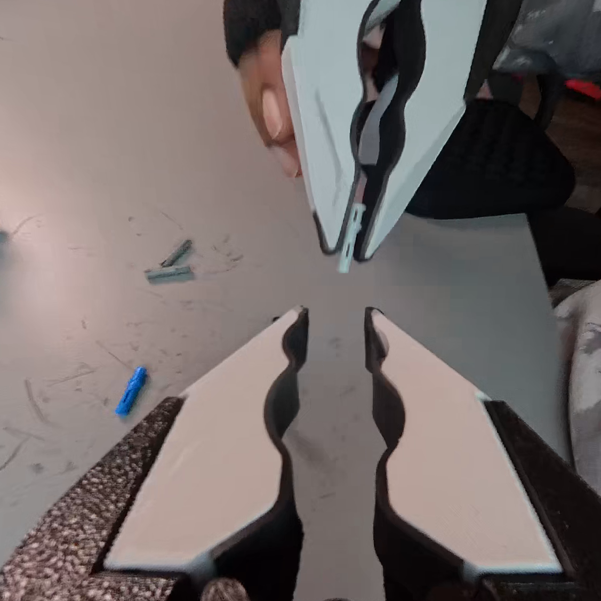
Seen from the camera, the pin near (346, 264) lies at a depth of 6 in.
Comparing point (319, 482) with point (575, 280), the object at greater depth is point (575, 280).
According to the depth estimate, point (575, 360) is 9 in from the camera.
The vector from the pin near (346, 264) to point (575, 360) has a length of 7 in.
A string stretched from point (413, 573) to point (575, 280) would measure 17 in.
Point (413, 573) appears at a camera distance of 3 in.
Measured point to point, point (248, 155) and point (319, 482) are 9 in apart.
